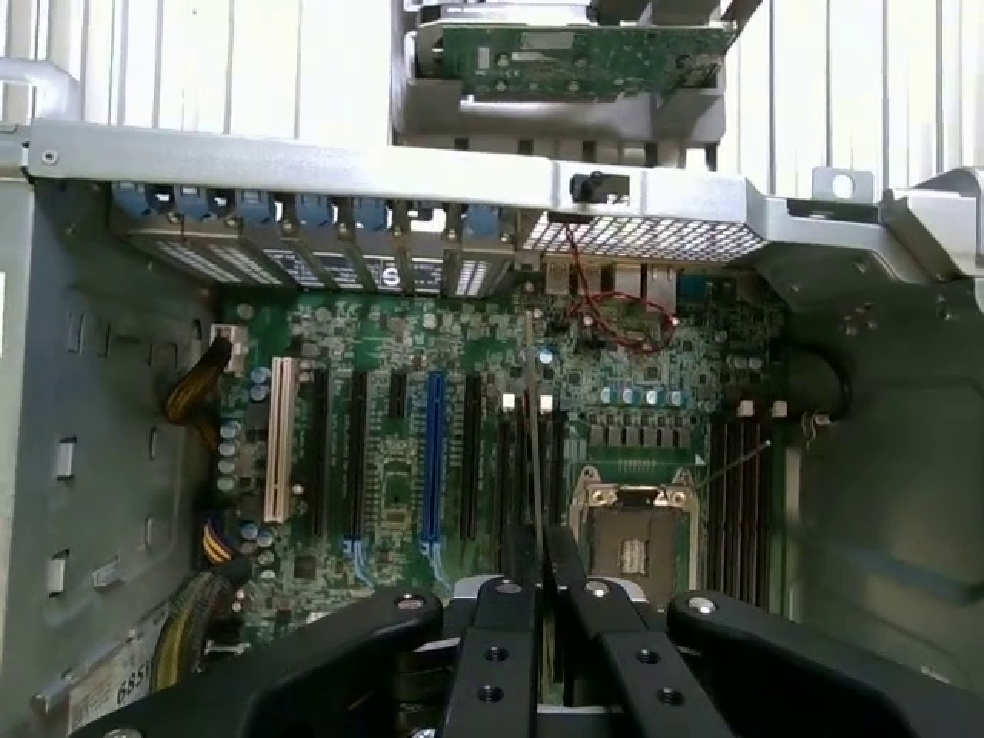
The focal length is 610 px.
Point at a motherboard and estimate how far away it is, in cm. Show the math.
Position in the image: (385, 429)
Edges: (216, 467), (712, 449)
Apparent span = sqrt((712 - 216)**2 + (467 - 449)**2) = 496 px
Actual span ~ 27.7 cm
Distance from the camera = focal length * actual span / apparent span = 610 * 27.7 / 496 = 34.1 cm
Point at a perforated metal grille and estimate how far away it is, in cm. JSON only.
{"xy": [671, 239], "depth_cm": 27.7}
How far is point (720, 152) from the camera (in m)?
0.387
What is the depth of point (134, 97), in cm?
34.4
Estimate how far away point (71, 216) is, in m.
0.198
